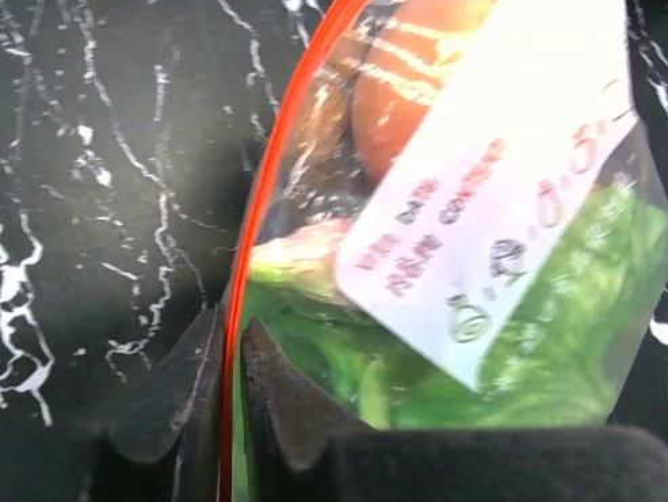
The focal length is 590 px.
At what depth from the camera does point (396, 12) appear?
150 mm

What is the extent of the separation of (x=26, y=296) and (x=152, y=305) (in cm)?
5.8

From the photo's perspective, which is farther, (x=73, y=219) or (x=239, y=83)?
(x=239, y=83)

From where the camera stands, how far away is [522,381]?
7.25 inches

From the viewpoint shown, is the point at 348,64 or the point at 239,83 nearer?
the point at 348,64

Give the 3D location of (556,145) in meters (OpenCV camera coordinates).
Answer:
(0.058, -0.028, 0.166)

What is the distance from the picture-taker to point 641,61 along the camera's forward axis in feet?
1.23

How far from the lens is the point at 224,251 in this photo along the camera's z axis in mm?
283

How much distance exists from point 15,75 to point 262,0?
12.6 cm

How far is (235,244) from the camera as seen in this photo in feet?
0.93

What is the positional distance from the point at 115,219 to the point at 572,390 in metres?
0.20

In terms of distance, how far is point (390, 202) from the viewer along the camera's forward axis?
154 millimetres

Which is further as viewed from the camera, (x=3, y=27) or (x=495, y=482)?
(x=3, y=27)

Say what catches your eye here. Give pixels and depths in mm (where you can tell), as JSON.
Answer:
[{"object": "zipper strip", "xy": [266, 171]}, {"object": "peach-coloured fruit", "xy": [413, 64], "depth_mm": 150}]

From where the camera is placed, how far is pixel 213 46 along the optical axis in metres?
0.28

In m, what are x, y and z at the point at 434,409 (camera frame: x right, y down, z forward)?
(0.028, 0.046, 0.177)

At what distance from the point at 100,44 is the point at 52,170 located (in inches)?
2.54

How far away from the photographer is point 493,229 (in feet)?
0.54
